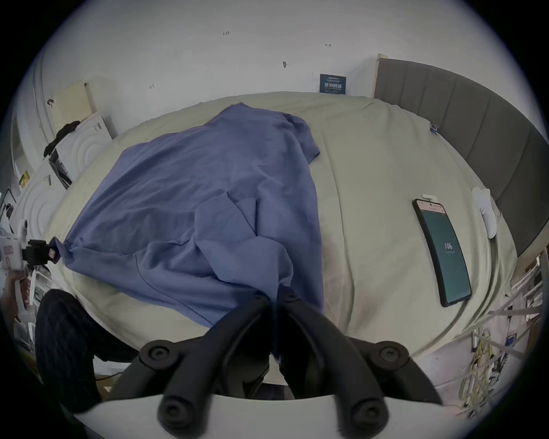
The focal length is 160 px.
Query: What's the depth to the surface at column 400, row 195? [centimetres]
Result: 20.3 cm
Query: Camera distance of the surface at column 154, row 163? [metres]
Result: 0.282 m
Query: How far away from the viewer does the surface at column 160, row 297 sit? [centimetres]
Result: 13.5 cm
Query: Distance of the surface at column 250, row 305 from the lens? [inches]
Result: 3.2 in
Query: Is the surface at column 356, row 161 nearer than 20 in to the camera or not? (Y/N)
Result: Y
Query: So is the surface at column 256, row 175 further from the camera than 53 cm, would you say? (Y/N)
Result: N
